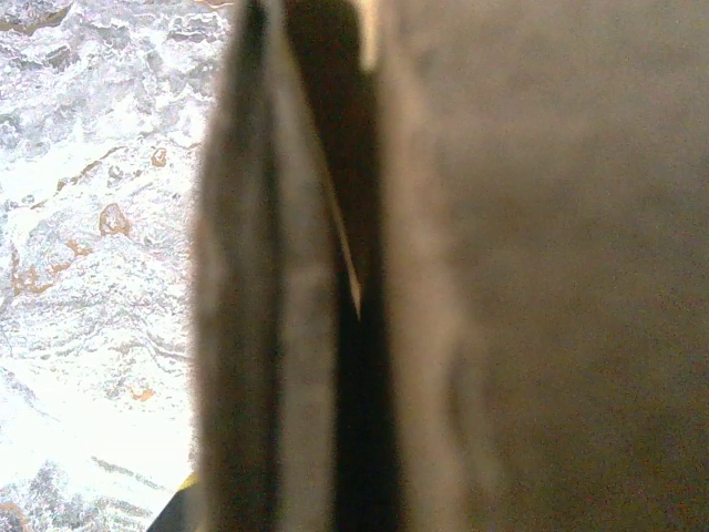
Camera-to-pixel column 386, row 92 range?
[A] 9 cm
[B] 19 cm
[B] 19 cm
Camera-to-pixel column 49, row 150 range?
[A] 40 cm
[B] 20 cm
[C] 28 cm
[B] 20 cm
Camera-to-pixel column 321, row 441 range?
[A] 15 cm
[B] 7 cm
[B] 7 cm
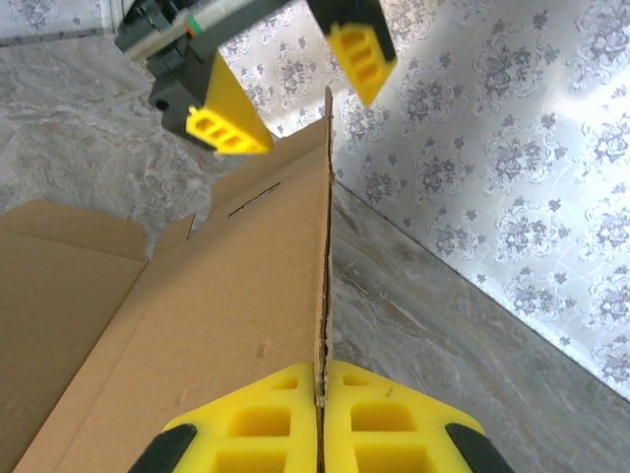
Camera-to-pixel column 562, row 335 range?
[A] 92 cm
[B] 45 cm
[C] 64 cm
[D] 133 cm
[B] 45 cm
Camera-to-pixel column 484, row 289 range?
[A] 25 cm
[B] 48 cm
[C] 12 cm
[B] 48 cm
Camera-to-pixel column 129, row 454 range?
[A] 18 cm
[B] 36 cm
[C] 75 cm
[A] 18 cm
